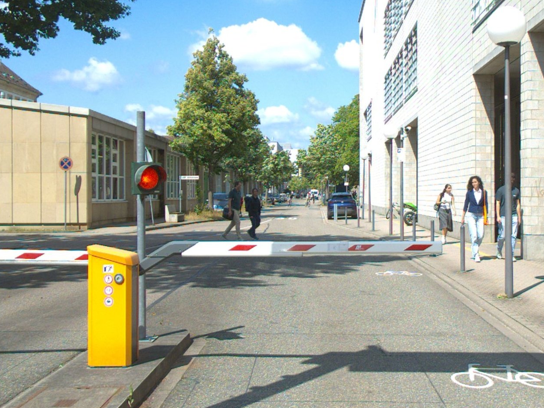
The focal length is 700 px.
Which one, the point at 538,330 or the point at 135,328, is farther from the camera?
the point at 538,330

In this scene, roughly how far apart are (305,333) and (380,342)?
0.93 metres

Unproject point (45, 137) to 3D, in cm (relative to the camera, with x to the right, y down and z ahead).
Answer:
(-979, -276, 3150)

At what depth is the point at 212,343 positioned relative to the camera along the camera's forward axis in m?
7.14

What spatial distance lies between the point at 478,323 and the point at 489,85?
44.0 feet

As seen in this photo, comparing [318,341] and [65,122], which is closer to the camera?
[318,341]

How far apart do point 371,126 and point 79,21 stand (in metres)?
44.8

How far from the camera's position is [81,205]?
3145 centimetres

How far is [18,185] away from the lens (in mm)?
31606

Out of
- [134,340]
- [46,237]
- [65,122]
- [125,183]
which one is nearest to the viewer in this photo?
[134,340]

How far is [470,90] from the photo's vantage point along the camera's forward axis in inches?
810

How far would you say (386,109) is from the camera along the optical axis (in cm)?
4694

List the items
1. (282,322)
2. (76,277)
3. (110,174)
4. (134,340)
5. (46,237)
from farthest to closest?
(110,174) > (46,237) > (76,277) > (282,322) > (134,340)

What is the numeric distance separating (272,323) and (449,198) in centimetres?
1328

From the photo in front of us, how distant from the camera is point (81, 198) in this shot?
3146 centimetres

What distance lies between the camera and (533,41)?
14764mm

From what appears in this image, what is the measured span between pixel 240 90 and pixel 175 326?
134 ft

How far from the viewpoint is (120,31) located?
19.4 meters

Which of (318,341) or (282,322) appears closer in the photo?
(318,341)

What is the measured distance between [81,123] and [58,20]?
14.3 metres

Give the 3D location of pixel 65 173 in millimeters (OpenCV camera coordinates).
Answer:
(-8901, -1279, 31443)

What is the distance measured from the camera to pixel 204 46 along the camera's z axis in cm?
4662

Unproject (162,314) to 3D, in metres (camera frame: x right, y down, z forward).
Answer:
(-1.31, 1.27, 8.67)
